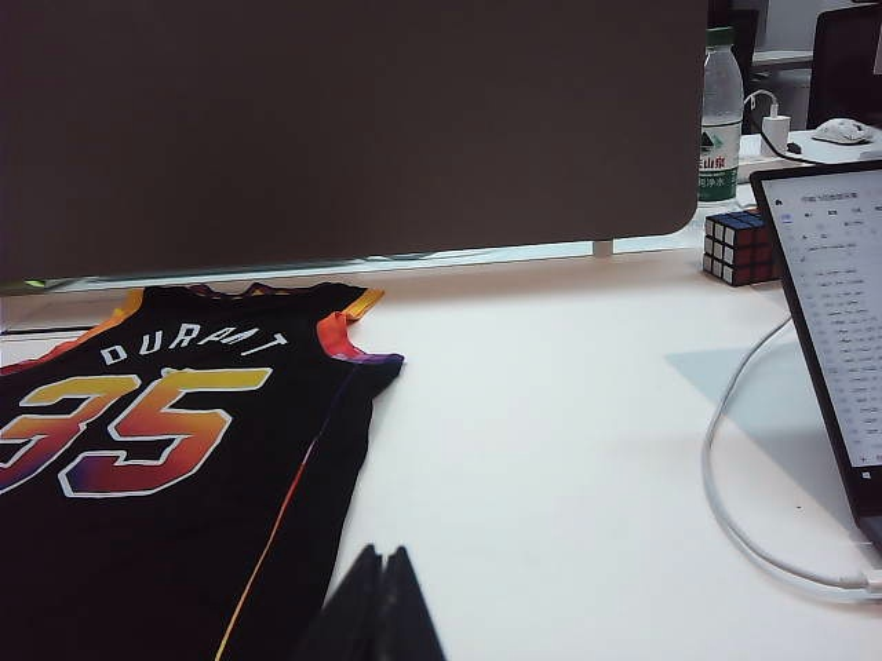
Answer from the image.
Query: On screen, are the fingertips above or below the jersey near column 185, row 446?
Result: Below
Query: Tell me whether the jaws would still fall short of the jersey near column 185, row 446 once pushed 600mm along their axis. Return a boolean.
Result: False
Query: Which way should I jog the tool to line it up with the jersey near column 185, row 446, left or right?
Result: Left
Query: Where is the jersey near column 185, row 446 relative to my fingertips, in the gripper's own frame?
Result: Left 185mm, down 225mm, forward 273mm
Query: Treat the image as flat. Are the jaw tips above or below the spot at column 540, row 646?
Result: Above
